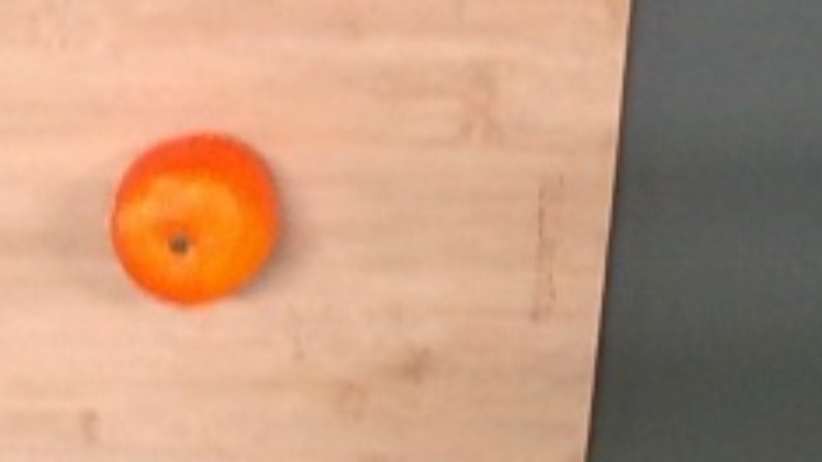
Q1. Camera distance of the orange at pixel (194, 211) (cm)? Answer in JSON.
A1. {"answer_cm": 53.8}

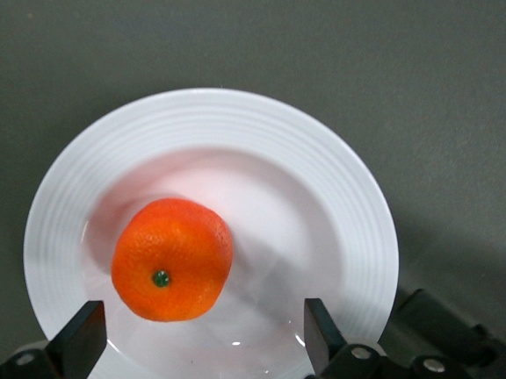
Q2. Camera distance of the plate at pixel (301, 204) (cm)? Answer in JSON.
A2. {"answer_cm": 20.2}

